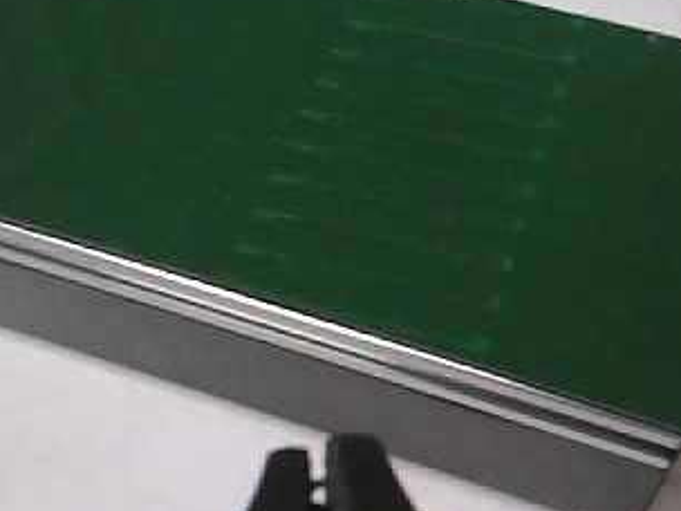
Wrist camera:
dist the point at x=294, y=422 to the point at x=507, y=337? Report lengths in centimeters.
Answer:
9.4
dist the point at x=469, y=451 to the point at x=628, y=227? Report lengths in centimeters.
Answer:
8.8
dist the point at x=500, y=171 to the point at x=164, y=225? Report lengths in centimeters.
Answer:
10.6
